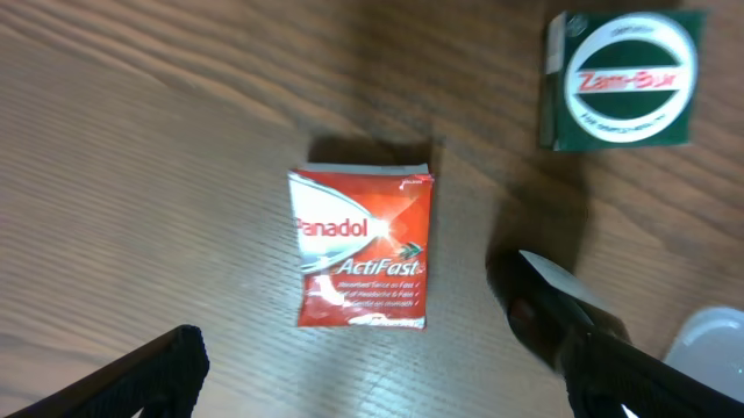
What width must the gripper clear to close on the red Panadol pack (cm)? 6.4 centimetres
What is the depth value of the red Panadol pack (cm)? 18.6 centimetres
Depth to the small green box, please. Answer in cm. 17.2 centimetres
